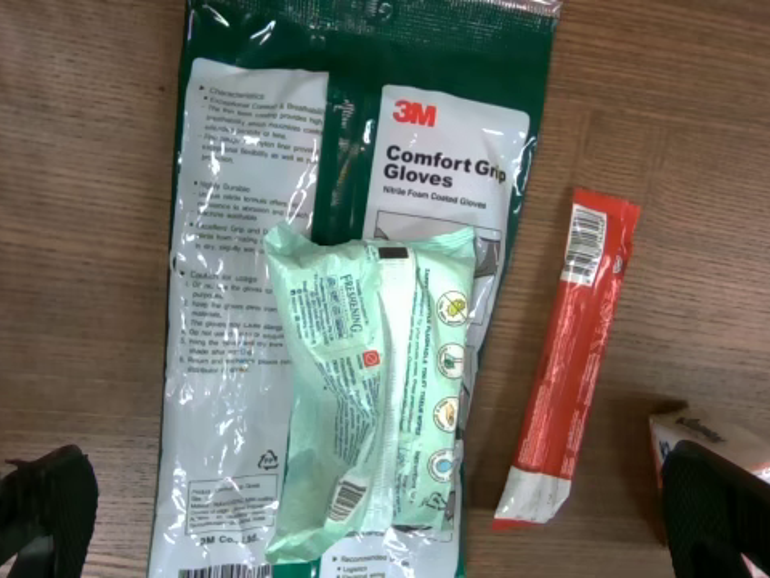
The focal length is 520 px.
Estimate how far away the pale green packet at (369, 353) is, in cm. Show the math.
Physical size ≈ 10.9 cm
Opposite edges: (369, 241), (369, 530)
Apparent size = 530 - 241 = 289 px
Distance from the camera = focal length · physical size / apparent size = 520 · 10.9 / 289 = 19.6 cm
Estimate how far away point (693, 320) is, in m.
0.240
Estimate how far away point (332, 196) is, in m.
0.197
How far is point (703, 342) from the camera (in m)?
0.242
